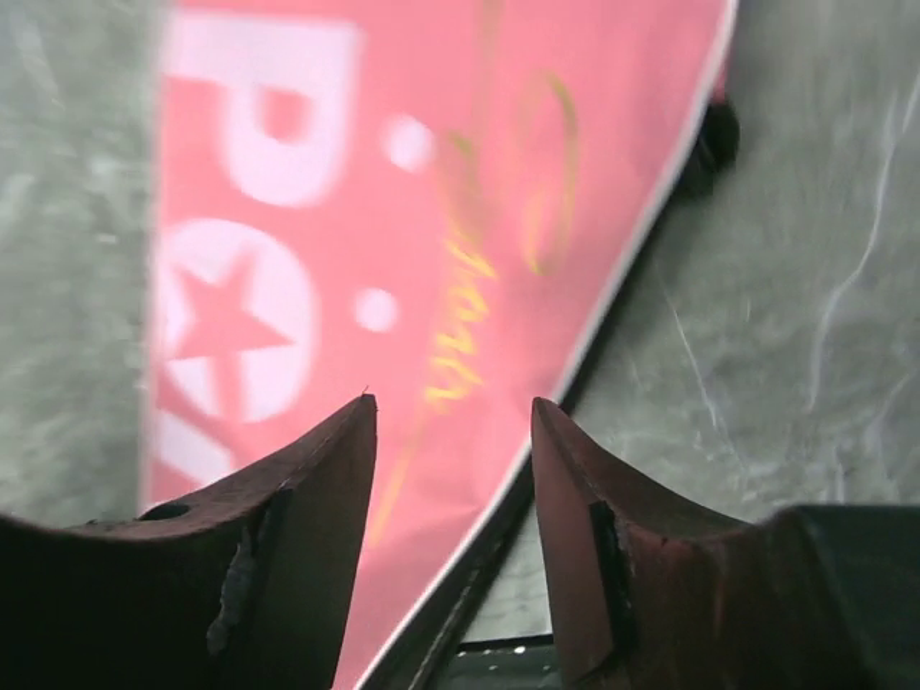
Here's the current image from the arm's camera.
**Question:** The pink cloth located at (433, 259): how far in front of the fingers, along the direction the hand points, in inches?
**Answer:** 3.4

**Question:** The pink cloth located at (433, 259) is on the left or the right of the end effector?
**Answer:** left

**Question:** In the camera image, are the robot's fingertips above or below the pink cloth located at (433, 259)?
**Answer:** below

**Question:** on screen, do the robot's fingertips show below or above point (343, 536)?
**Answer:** above

